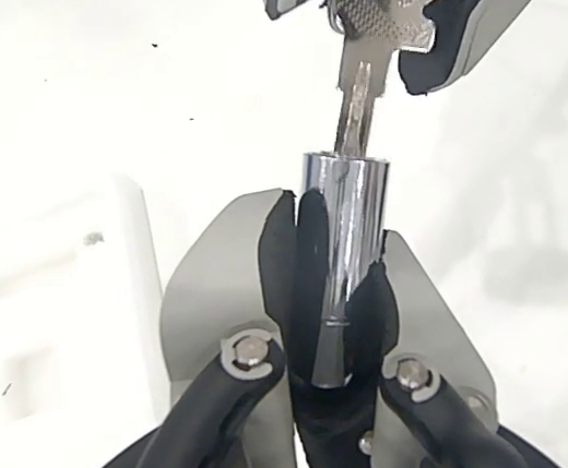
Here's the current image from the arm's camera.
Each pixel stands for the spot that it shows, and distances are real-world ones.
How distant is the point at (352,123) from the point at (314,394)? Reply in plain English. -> Straight-line distance, the point at (314,394) to the point at (352,123): 6.0 cm.
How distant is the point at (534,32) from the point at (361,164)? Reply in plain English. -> Straight-line distance, the point at (361,164) to the point at (534,32): 37.6 cm.
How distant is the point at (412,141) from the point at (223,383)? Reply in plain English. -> Straight-line distance, the point at (223,383) to the point at (412,141): 35.1 cm.
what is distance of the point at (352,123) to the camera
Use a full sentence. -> Seen from the camera, the point at (352,123) lies at a depth of 11.4 cm.
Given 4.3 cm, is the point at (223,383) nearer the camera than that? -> No.
